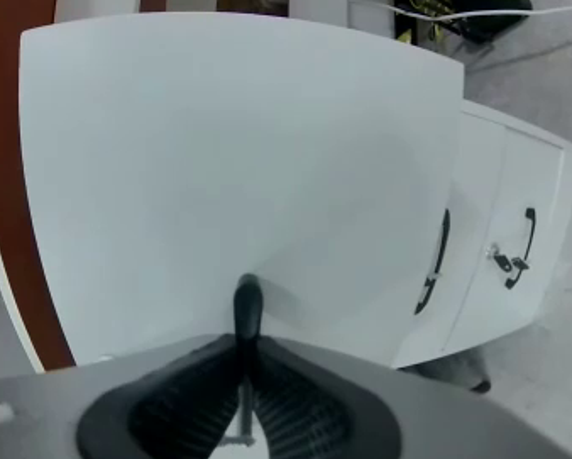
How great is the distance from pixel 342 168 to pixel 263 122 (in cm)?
4.0

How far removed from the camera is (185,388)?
71 mm

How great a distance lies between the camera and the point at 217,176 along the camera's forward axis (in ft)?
0.327

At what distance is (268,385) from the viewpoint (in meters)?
0.096

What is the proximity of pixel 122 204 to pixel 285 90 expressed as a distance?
3.19 inches

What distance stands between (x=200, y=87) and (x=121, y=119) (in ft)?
0.111

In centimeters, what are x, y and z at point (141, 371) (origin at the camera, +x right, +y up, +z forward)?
(-4.2, -4.4, 6.6)

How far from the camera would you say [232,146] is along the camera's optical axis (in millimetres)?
97

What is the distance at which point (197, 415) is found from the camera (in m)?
0.078

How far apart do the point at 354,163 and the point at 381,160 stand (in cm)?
1.4

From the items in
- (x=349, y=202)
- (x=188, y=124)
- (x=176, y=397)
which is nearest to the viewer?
(x=176, y=397)

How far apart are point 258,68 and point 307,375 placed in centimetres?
10.9

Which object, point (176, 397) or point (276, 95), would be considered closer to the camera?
point (176, 397)

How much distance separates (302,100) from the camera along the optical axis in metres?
0.097

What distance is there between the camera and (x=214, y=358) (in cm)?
8.9

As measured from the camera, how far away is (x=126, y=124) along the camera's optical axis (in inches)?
3.28

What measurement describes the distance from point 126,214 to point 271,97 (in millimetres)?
77

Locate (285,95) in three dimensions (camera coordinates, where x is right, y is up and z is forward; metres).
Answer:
(0.001, 0.052, 0.094)

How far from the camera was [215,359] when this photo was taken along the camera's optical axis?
3.52 inches

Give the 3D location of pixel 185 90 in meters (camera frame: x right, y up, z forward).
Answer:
(-0.037, 0.052, 0.085)

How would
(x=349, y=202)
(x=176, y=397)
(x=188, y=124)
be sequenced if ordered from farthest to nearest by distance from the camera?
(x=349, y=202) > (x=188, y=124) > (x=176, y=397)

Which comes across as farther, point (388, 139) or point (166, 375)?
point (388, 139)
